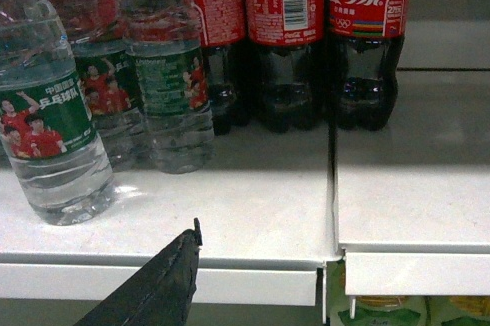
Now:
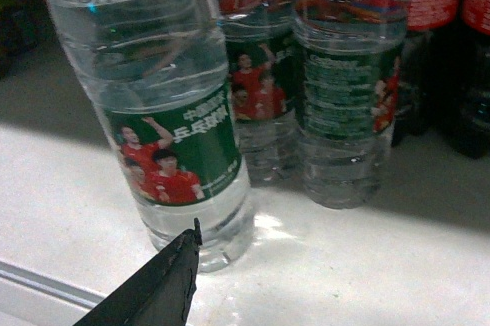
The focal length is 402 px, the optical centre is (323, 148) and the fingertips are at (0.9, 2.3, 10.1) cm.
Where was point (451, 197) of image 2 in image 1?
[263, 156]
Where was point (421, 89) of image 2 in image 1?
[234, 88]
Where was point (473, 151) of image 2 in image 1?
[279, 127]
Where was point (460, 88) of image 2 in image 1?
[261, 84]
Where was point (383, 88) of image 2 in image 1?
[189, 77]
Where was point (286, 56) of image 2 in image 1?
[123, 67]
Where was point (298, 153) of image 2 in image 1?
[147, 141]
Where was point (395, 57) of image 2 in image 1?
[194, 57]
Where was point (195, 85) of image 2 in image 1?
[51, 71]
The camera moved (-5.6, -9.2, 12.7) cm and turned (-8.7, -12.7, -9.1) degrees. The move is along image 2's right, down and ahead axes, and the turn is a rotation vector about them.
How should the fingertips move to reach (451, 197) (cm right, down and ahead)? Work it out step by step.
Same point in image 1: (263, 156)
Lens distortion: small
Without the rotation = (263, 156) rotated by (8.7, 12.7, 9.1) degrees = (357, 92)
Disparity in y = 92 - 197 = -105 px
Pixels from centre = 92 - 148 = -56 px
Depth = (focal length * move down - pixels from centre * move ahead) / disparity = (402 * (-9.2) - (-56) * 12.7) / (-105) = (-3698.4 - (-711.2)) / (-105) = -2987.2 / (-105) = 28.4 cm
Right of the camera = (x - centre x) * depth / focal length = (451 - 323) * 28.4 / 402 = 9.0 cm
Down from the camera = (y - centre y) * depth / focal length = (197 - 148) * 28.4 / 402 = 3.5 cm
From the fingertips = (right, down, depth) - fingertips = (9.0, 3.5, 28.4) - (0.9, 2.3, 10.1) = (8.1, 1.2, 18.3) cm
Between the fingers? no
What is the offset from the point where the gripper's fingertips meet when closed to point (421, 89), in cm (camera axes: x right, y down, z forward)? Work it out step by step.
Same point in image 1: (234, 88)
Lens distortion: small
Without the rotation = (234, 88) rotated by (8.7, 12.7, 9.1) degrees = (338, 19)
Disparity in x = 338 - 421 = -83 px
Pixels from centre = 338 - 323 = 15 px
Depth = (focal length * move right - pixels from centre * move ahead) / disparity = (402 * (-5.6) - 15 * 12.7) / (-83) = (-2251.2 - 190.5) / (-83) = -2441.7 / (-83) = 29.4 cm
Right of the camera = (x - centre x) * depth / focal length = (421 - 323) * 29.4 / 402 = 7.2 cm
Down from the camera = (y - centre y) * depth / focal length = (89 - 148) * 29.4 / 402 = -4.3 cm
From the fingertips = (right, down, depth) - fingertips = (7.2, -4.3, 29.4) - (0.9, 2.3, 10.1) = (6.3, -6.6, 19.3) cm
Between the fingers? no
